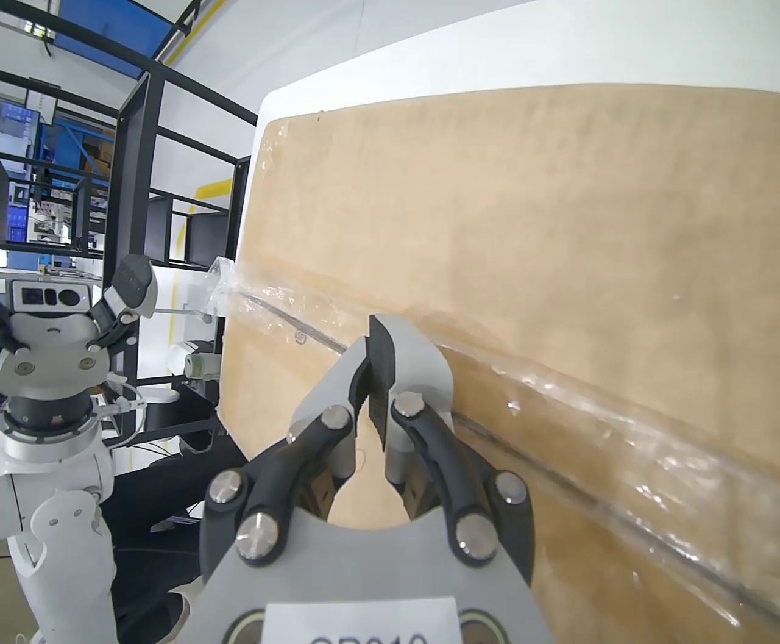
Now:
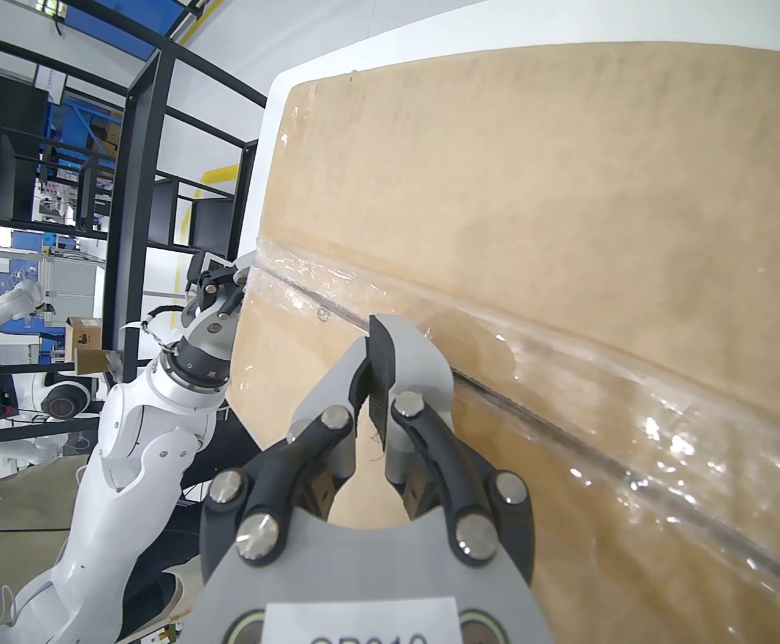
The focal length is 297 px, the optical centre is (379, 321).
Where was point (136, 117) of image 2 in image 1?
[128, 138]
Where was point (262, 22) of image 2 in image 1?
[250, 39]
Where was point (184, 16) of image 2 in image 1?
[173, 34]
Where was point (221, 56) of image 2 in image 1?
[211, 73]
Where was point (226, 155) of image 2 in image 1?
[220, 170]
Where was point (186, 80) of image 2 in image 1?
[176, 100]
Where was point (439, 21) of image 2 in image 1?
[422, 37]
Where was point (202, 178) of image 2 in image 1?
[196, 193]
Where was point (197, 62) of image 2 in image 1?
[186, 83]
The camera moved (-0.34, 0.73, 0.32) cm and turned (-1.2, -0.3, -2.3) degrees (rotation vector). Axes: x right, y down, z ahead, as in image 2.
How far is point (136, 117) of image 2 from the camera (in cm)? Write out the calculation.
Same point in image 1: (128, 138)
Lens distortion: too large to triangulate
Depth ~ 71.4 cm
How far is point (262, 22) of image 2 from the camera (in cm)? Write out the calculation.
Same point in image 1: (250, 39)
Lens distortion: too large to triangulate
Depth ~ 160.2 cm
